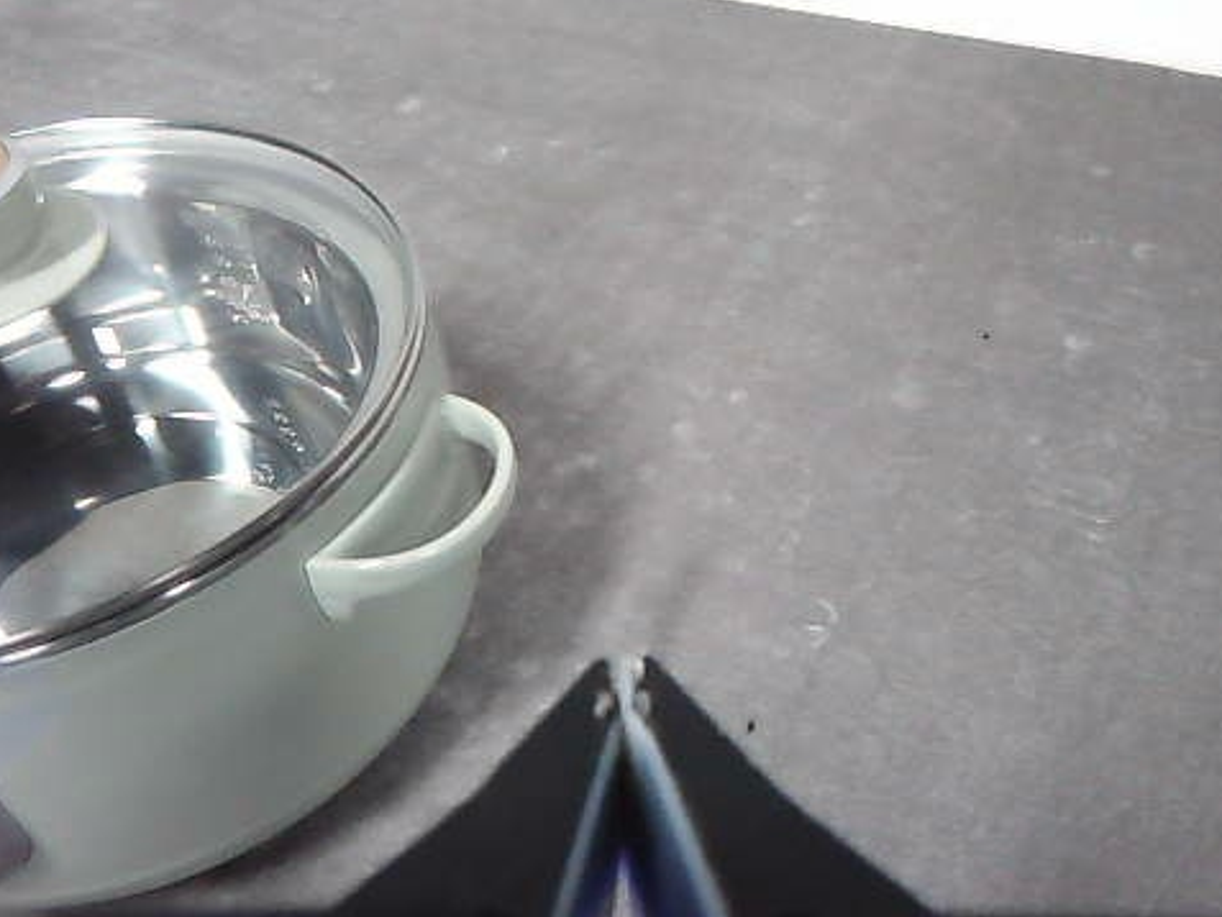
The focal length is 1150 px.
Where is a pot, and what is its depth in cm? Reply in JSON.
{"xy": [170, 697], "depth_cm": 29.5}
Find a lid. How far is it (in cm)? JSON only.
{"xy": [90, 370], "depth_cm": 43.8}
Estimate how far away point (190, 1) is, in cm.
80.9
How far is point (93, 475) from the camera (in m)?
0.455
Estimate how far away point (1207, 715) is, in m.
0.391
